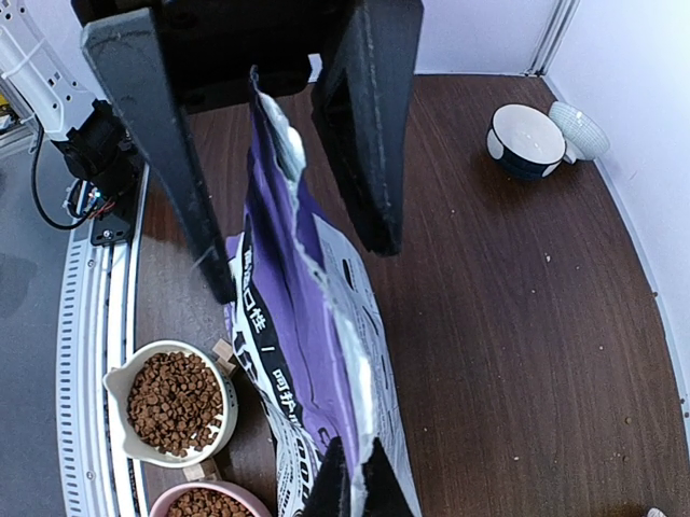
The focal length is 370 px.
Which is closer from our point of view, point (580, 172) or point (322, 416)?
point (322, 416)

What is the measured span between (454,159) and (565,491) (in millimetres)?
456

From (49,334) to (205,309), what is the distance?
24.5 centimetres

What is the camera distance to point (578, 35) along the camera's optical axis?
0.489 meters

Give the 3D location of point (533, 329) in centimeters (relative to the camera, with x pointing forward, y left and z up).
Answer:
(39.2, -21.6, -8.7)

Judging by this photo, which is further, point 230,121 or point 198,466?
point 230,121

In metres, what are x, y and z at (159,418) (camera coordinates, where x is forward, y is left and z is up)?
(0.298, 0.186, -0.158)

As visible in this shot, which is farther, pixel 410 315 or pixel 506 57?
pixel 506 57

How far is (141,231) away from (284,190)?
0.432m

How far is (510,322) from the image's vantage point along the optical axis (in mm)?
395

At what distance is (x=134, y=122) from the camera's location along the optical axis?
0.069 metres

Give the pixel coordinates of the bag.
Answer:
(313,323)

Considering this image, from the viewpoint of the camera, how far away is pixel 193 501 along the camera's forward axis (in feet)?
0.915

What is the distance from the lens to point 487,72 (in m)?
0.638

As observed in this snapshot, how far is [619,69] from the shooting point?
0.425 metres

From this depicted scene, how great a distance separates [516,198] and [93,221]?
23.57 inches

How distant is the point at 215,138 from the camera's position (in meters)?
0.498

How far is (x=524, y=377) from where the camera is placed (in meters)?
0.369
